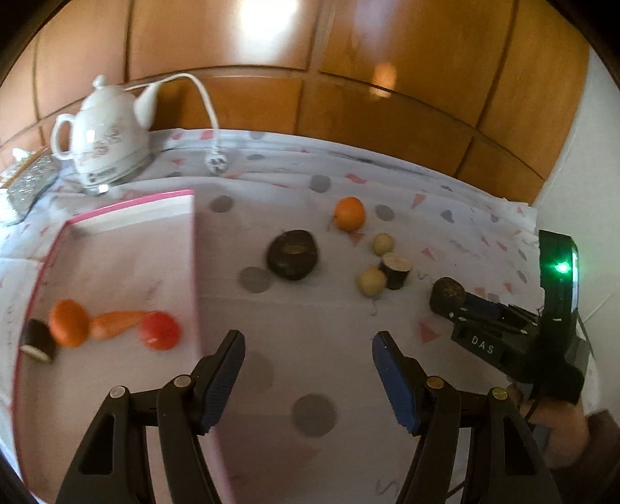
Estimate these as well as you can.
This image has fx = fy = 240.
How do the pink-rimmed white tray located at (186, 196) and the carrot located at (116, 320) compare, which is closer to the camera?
the carrot
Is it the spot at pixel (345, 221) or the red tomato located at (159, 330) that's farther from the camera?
the spot at pixel (345, 221)
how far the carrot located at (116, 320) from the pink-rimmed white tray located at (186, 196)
15.1 cm
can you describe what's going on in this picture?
a table with a patterned white cloth has fruit and vegetable-like items scattered on it, with a few more in a pink-rimmed white tray on the left. a hand on the right is holding a black gripper marked das by a dark round item, and another black gripper reaches in from the bottom. a white kettle sits at the back in front of wooden panels.
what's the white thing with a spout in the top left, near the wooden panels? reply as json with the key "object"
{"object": "kettle"}
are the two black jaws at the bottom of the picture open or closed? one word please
open
